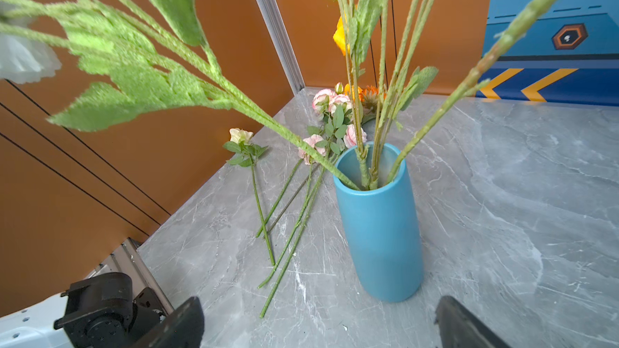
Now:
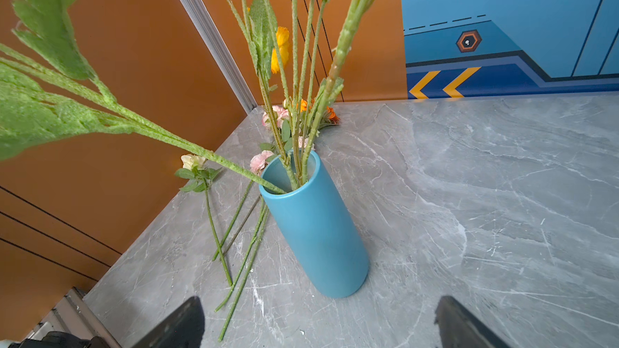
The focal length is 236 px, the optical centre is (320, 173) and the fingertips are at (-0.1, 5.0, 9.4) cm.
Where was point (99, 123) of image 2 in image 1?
[204, 96]
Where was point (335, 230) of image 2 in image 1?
[400, 234]
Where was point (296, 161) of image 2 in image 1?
[373, 155]
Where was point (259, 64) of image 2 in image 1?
[356, 44]
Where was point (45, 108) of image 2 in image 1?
[160, 76]
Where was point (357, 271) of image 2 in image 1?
[411, 278]
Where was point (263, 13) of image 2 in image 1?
out of view
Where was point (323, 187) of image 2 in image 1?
[402, 190]
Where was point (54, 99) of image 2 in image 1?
[167, 64]
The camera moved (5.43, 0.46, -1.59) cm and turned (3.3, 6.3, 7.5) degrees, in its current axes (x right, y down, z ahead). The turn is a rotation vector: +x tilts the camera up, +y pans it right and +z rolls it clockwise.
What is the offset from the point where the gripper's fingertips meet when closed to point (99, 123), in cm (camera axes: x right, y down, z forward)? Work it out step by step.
Match in image 1: (204, 96)
Lens distortion: small
With the camera's turn undone = (204, 96) rotated by (-3.3, -6.3, -7.5) degrees = (163, 124)
Parallax in x = 163 - 99 = 64 px
Pixels from centre = 163 - 320 = -157 px
Depth = (focal length × move right - pixels from centre × move ahead) / parallax = (236 × 5.43 - (-157) × (-1.59)) / 64 = (1281.48 - 249.63) / 64 = 1031.85 / 64 = 16.1 cm
Right of the camera ≈ -15.1 cm
Down from the camera ≈ -3.2 cm
Offset = (right, down, depth) - fingertips = (-15.1, -3.2, 16.1) - (-0.1, 5.0, 9.4) = (-15.0, -8.2, 6.7) cm
Would the fingertips close on that exact spot? no
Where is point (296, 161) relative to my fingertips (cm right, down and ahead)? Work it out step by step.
Match in image 1: (373, 155)
Lens distortion: small
With the camera's turn undone = (373, 155) rotated by (-3.3, -6.3, -7.5) degrees = (344, 164)
Parallax in x = 344 - 296 = 48 px
Pixels from centre = 344 - 320 = 24 px
Depth = (focal length × move right - pixels from centre × move ahead) / parallax = (236 × 5.43 - 24 × (-1.59)) / 48 = (1281.48 - (-38.16)) / 48 = 1319.64 / 48 = 27.5 cm
Right of the camera = (x - centre x) × depth / focal length = (296 - 320) × 27.5 / 236 = -2.8 cm
Down from the camera = (y - centre y) × depth / focal length = (161 - 173) × 27.5 / 236 = -1.4 cm
Offset = (right, down, depth) - fingertips = (-2.8, -1.4, 27.5) - (-0.1, 5.0, 9.4) = (-2.7, -6.4, 18.1) cm
Would the fingertips close on that exact spot? no
